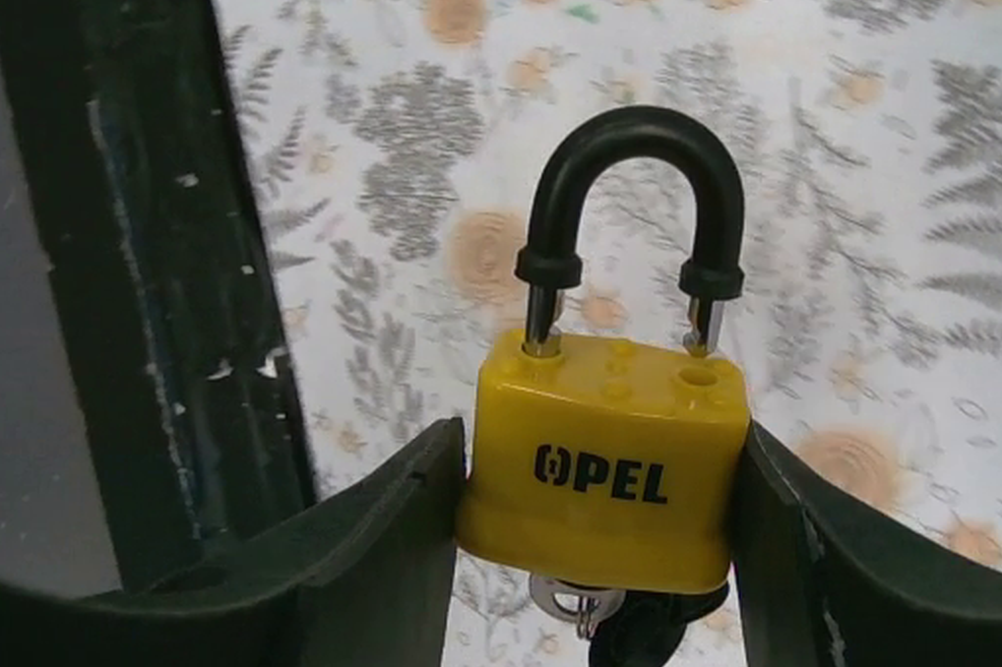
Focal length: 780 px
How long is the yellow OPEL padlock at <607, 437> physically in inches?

It measures roughly 3.5 inches.

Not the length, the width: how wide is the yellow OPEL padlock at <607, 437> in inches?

1.7 inches, roughly.

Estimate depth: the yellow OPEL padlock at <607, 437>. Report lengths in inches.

Around 4.7 inches.

